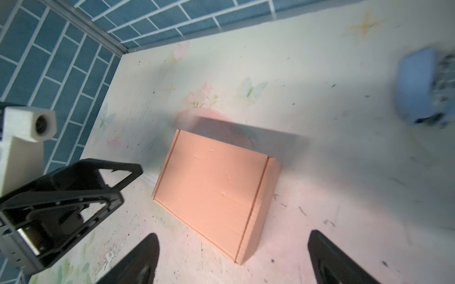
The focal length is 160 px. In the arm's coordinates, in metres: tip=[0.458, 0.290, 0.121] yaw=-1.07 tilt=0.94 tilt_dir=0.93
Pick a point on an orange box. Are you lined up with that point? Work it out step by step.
Orange box: pixel (217, 182)
Spot straight below the gripper: (276, 226)
Gap right in the image ≈ -0.052 m
Gap up in the image ≈ 0.044 m
Image right, in the arm's axes = (cos(yaw), sin(yaw)) = (cos(-1.07), sin(-1.07)) = (0.480, -0.877)
Image up, in the arm's axes = (-sin(yaw), cos(yaw)) = (0.877, 0.480)
Move = gap right × image right + gap up × image up = -0.052 × (0.480, -0.877) + 0.044 × (0.877, 0.480) = (0.014, 0.067) m
New position = tip + move = (0.458, 0.290) + (0.014, 0.067) = (0.472, 0.357) m
Length of the move = √(0.014² + 0.067²) = 0.068 m
Lined up (within 0.02 m)? 0.068 ≥ 0.02, so no
